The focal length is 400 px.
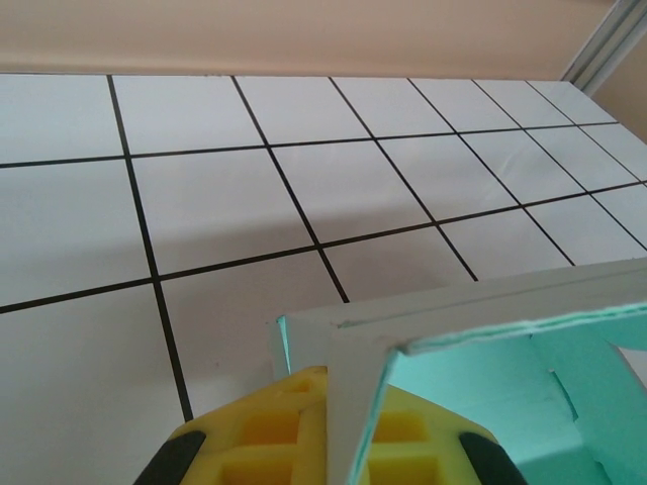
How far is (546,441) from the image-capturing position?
0.210 meters

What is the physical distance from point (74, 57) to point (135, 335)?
0.255 meters

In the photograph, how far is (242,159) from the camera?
293 mm

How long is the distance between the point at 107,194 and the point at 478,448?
9.74 inches

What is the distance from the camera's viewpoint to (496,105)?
0.460 meters

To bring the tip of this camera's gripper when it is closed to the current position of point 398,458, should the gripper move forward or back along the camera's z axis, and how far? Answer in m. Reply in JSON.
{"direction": "back", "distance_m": 0.035}

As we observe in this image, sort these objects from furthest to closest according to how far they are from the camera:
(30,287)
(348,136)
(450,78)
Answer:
(450,78) → (348,136) → (30,287)

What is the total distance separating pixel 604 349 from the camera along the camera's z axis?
0.641 feet

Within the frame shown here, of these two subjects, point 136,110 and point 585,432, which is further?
point 136,110

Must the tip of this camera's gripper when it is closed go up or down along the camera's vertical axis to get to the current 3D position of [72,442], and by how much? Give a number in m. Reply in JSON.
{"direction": "down", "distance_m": 0.046}

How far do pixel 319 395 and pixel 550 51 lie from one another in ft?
2.113

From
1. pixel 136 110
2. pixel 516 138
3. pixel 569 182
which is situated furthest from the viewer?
pixel 516 138

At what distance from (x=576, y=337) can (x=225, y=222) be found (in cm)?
20.7

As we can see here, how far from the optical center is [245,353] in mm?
203

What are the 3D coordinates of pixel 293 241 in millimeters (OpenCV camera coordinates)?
(-18, -2, 257)

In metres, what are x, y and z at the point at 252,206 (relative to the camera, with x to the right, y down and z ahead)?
(-0.046, -0.025, 0.267)

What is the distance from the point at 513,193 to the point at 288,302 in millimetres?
242

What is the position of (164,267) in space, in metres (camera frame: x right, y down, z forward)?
(-0.088, 0.013, 0.222)

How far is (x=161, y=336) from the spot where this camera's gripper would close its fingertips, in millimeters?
132

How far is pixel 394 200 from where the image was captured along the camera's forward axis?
12.12 inches

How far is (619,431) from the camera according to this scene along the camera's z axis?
19.4 centimetres

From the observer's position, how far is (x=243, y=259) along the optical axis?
23.9 cm

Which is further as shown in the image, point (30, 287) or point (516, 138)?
point (516, 138)

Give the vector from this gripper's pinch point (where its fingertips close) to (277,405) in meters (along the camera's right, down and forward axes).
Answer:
(-0.009, -0.005, -0.021)

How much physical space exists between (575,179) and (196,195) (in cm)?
36.9

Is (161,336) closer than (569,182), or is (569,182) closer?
(161,336)

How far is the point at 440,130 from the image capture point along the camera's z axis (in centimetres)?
39.1
